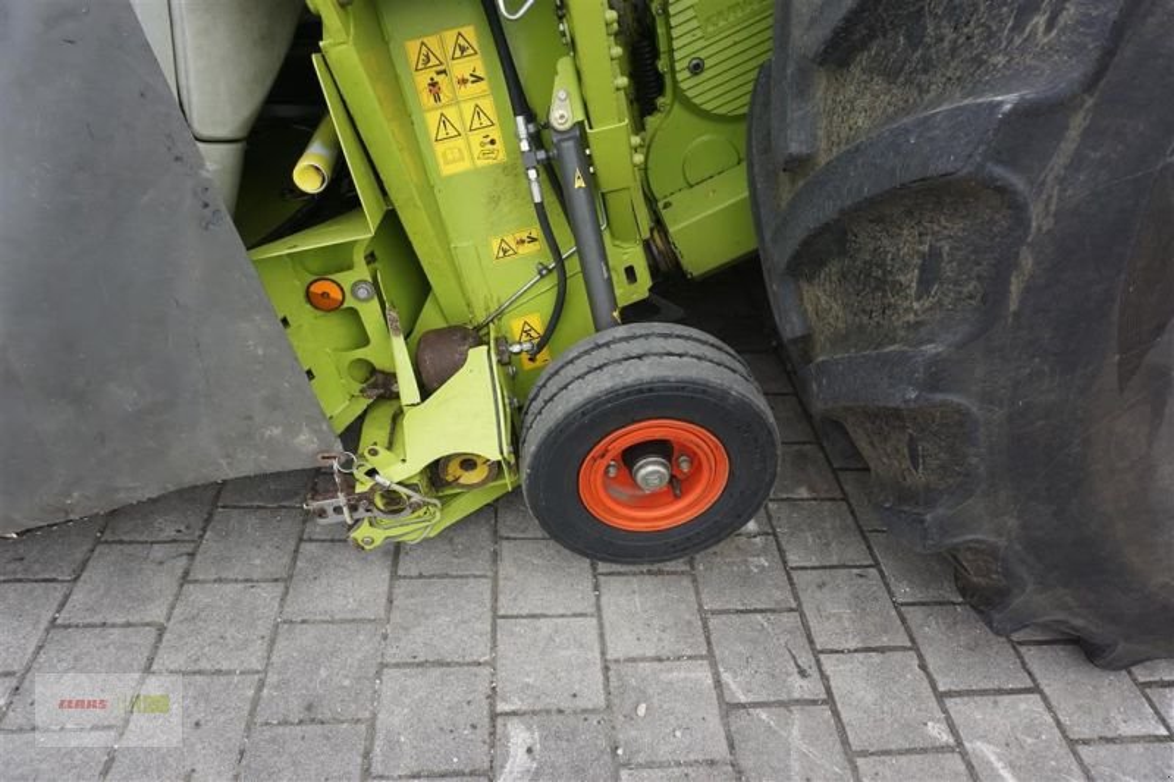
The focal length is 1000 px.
the yellow warning decal @ (458, 99) camera depth ... 1.50 m.
distance camera to the paving stone @ (1088, 691) ... 1.60 m.
the small support wheel depth value ... 1.60 m.
